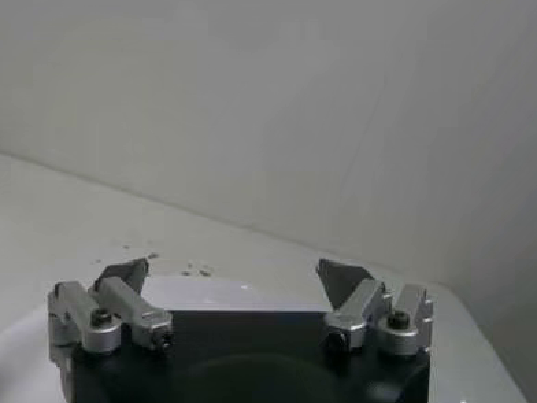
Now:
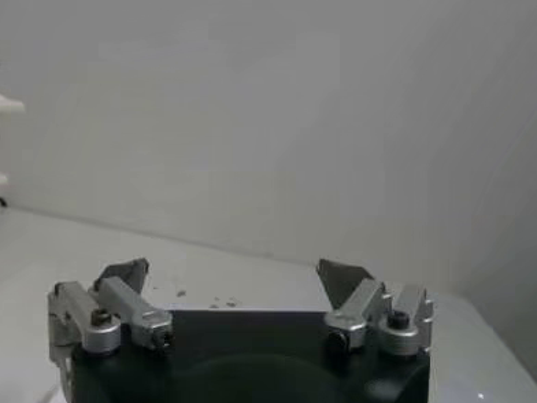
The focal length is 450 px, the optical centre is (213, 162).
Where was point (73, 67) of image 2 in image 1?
[66, 7]
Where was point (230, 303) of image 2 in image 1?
[204, 272]
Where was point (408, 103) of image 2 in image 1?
[421, 80]
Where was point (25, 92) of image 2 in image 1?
[13, 29]
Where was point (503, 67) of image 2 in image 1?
[530, 50]
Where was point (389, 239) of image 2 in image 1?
[382, 223]
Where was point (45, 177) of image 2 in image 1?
[28, 122]
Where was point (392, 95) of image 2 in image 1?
[404, 69]
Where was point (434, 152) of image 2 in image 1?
[442, 136]
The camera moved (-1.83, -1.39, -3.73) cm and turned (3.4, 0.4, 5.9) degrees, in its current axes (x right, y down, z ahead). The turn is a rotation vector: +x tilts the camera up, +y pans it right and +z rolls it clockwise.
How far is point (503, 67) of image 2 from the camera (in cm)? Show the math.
In image 1: (530, 50)
Lens distortion: small
Without the rotation = (530, 50) rotated by (-3.4, -0.4, -5.9) degrees = (509, 47)
Parallax in y = 47 - 67 = -20 px
Pixels from centre = 47 - 162 = -115 px
Depth = (focal length * move down - pixels from centre * move ahead) / parallax = (450 * (-1.39) - (-115) * (-3.73)) / (-20) = (-625.5 - 428.95) / (-20) = -1054.45 / (-20) = 52.7 cm
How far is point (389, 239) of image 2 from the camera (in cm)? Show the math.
In image 1: (382, 223)
Lens distortion: small
Without the rotation = (382, 223) rotated by (-3.4, -0.4, -5.9) degrees = (387, 232)
Parallax in y = 232 - 239 = -7 px, too small to triangulate
Depth: about 58.0 cm
